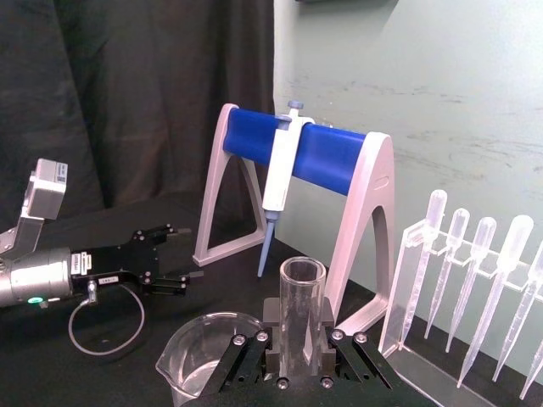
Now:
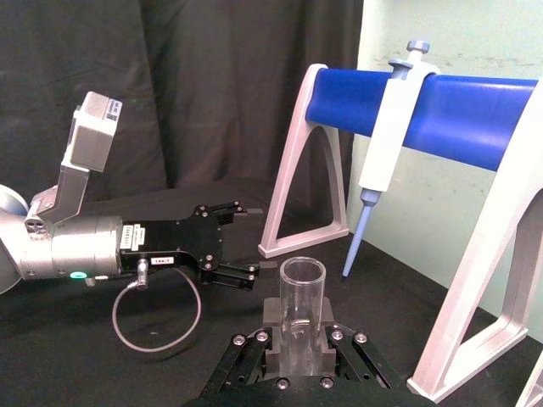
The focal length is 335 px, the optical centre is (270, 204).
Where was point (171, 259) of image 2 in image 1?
[116, 278]
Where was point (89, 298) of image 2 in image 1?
[43, 318]
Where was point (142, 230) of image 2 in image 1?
[89, 256]
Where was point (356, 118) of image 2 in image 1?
[260, 152]
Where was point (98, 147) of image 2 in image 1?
[52, 202]
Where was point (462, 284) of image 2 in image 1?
[333, 274]
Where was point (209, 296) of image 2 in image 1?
[152, 304]
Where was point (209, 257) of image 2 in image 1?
[147, 273]
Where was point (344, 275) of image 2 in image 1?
[259, 275]
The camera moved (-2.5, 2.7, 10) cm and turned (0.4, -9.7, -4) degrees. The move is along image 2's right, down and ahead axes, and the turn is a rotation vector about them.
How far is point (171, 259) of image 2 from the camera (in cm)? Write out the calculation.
Same point in image 1: (116, 278)
Lens distortion: small
Without the rotation = (116, 278) rotated by (-0.4, 9.7, 4) degrees = (176, 268)
Parallax in y = 268 - 259 = 9 px, too small to triangulate
Estimated depth ~ 32.5 cm
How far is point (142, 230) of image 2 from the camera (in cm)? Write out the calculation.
Same point in image 1: (89, 256)
Lens distortion: small
Without the rotation = (89, 256) rotated by (-0.4, 9.7, 4) degrees = (154, 245)
Parallax in y = 245 - 230 = 15 px
Pixels from centre = 245 - 204 = 41 px
Depth = (focal length * move down - pixels from centre * move ahead) / parallax = (335 * 2.7 - 41 * 10) / 15 = (904.5 - 410) / 15 = 494.5 / 15 = 33.0 cm
